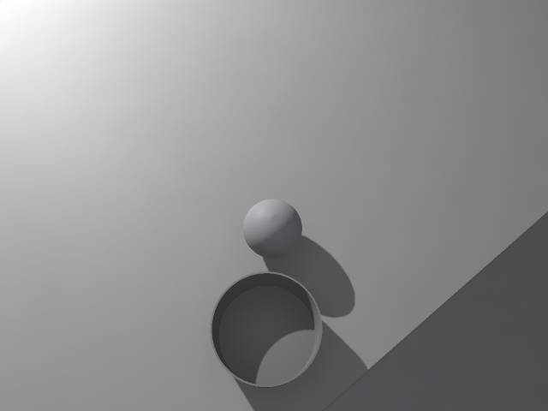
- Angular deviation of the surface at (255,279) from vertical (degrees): 2
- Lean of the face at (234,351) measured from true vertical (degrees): 90
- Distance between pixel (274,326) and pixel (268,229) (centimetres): 10.6
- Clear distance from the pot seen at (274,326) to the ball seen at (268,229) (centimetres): 2.2
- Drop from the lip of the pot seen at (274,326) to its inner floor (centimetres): 4.0
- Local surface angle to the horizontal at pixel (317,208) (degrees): 0
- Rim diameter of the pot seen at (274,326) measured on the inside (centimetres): 10.5
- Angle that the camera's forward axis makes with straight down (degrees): 28
